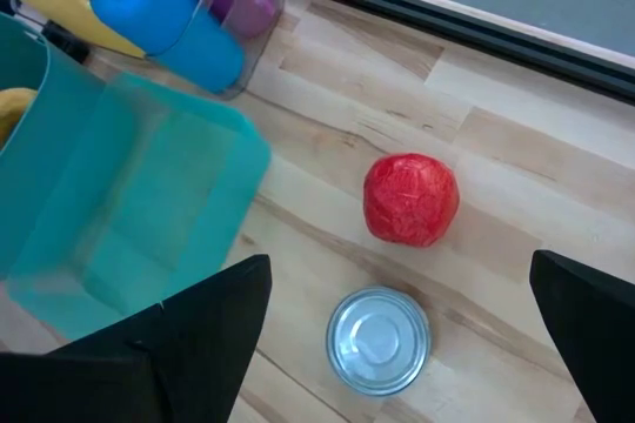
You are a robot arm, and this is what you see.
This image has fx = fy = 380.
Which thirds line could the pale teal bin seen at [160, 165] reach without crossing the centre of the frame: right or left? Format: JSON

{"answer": "left"}

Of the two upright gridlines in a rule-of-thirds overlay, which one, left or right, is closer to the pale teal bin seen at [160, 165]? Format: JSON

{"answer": "left"}

